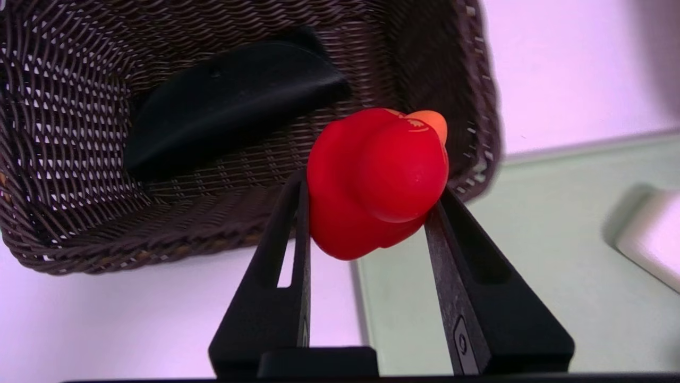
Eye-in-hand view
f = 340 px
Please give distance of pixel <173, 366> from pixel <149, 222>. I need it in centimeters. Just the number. 13.4
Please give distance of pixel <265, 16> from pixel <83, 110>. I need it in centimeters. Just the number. 15.8
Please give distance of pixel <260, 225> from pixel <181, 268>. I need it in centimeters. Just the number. 14.7
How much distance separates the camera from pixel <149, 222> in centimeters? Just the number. 24.3
